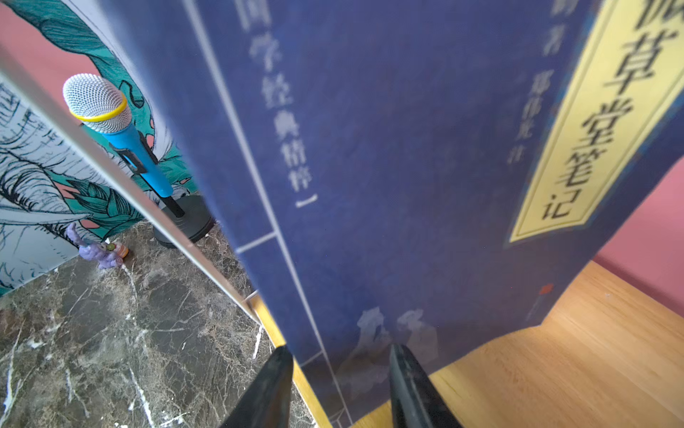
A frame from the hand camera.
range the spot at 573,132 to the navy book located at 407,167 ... 48 mm
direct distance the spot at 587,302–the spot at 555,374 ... 52 mm
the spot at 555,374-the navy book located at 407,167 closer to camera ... The navy book located at 407,167
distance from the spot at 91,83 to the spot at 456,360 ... 410 mm
